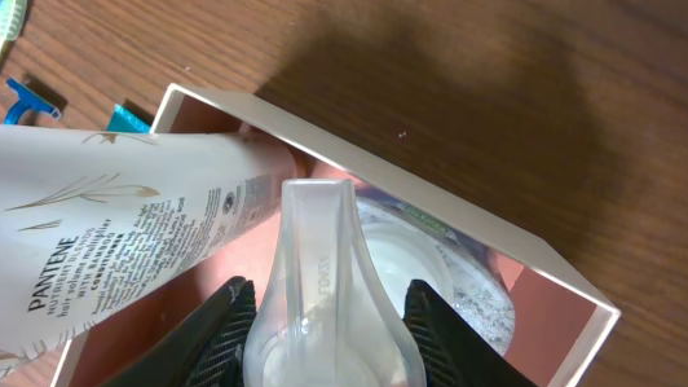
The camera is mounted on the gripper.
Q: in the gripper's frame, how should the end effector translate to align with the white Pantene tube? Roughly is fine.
left: 0.05 m, up: 0.02 m
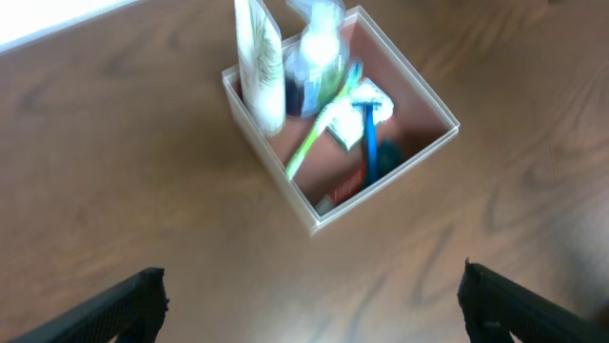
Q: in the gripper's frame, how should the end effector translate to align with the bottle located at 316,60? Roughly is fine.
right: 0.01 m, up: 0.04 m
